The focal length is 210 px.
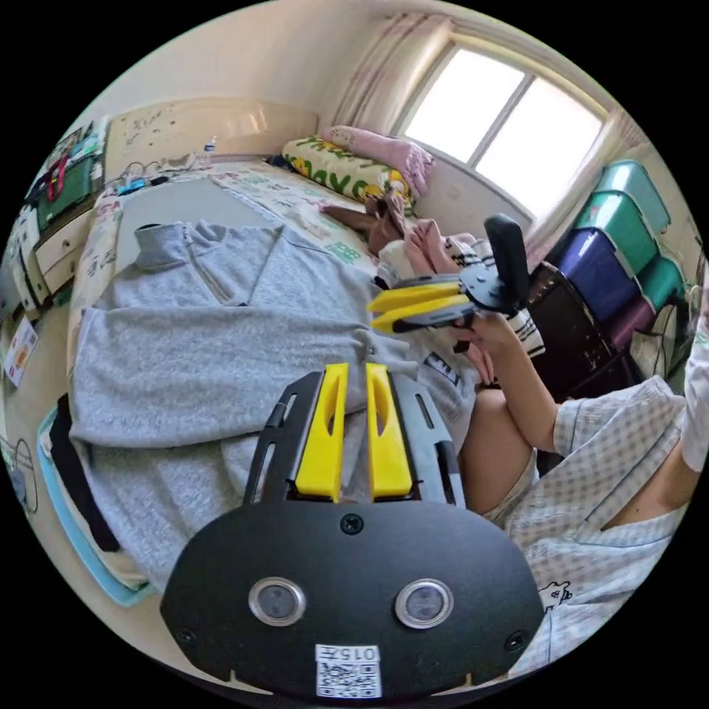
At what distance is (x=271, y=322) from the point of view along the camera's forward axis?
0.286 metres

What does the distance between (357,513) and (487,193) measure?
6.182 feet

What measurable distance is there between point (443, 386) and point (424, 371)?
0.043 metres

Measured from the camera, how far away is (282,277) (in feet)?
1.201

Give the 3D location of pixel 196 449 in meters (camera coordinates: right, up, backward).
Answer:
(-0.178, -0.098, -0.173)

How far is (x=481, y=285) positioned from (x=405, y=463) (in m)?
0.226

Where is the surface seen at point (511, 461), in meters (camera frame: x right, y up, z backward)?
(0.304, -0.201, -0.315)

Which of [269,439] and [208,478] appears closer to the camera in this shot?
[269,439]

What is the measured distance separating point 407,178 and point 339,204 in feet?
1.963

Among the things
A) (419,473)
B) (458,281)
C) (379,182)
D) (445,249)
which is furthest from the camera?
(379,182)

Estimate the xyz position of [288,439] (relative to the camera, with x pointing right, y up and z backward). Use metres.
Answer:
(-0.027, -0.031, -0.074)

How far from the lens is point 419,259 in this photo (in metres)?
0.423

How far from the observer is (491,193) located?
1036 mm

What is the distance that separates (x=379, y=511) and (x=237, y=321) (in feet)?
1.002

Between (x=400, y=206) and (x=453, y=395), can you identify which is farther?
(x=400, y=206)

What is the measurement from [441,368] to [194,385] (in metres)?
0.392

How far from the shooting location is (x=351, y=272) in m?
0.448

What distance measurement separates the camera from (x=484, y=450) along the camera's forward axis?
34.6cm

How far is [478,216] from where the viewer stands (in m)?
1.174

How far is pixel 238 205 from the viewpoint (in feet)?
1.730

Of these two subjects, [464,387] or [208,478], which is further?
[464,387]

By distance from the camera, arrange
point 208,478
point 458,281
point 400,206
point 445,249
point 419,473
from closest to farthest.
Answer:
point 419,473 < point 208,478 < point 458,281 < point 445,249 < point 400,206

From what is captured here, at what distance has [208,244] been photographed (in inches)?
13.15
